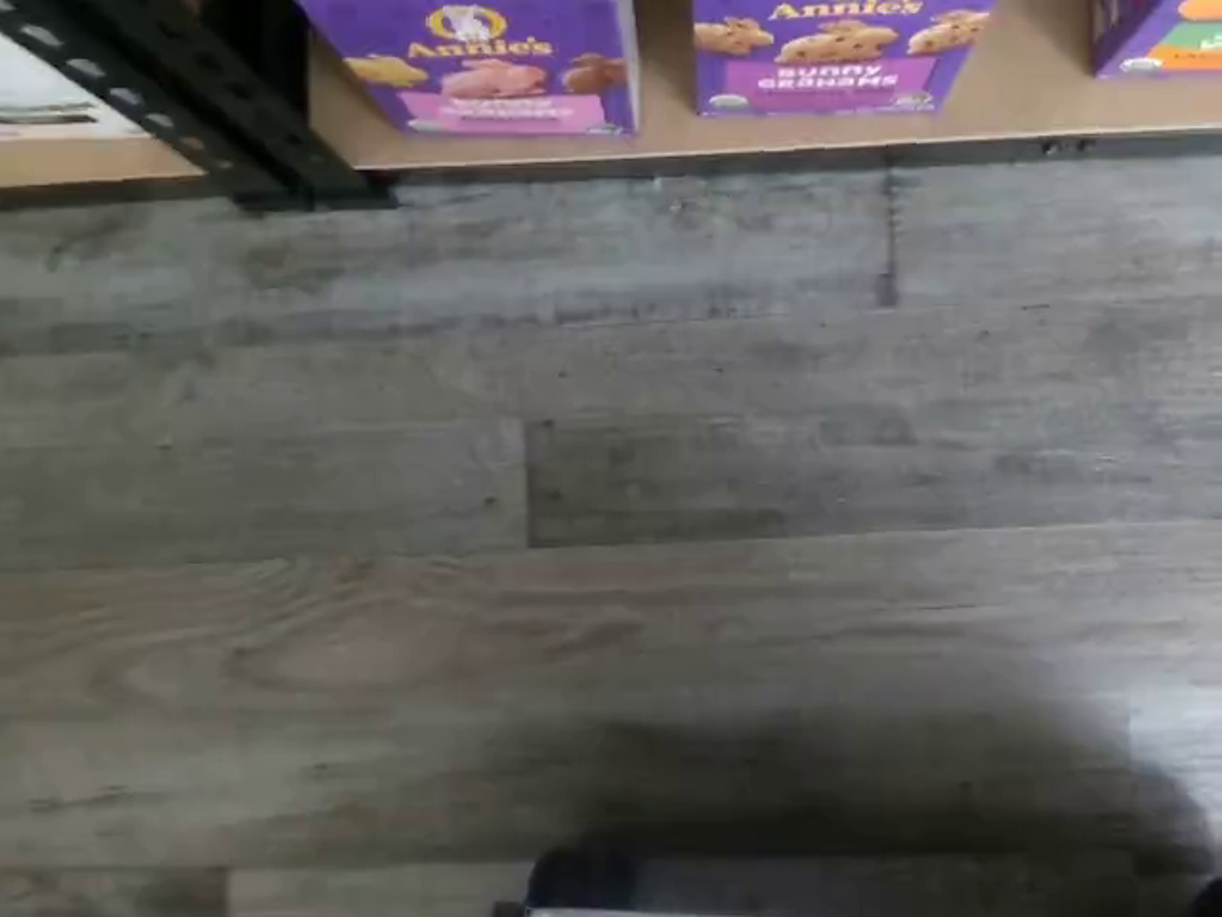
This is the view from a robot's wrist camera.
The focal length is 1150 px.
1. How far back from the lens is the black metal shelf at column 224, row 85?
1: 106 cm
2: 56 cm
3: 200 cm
2
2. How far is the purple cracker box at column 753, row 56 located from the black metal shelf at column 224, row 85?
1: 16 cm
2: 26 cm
2
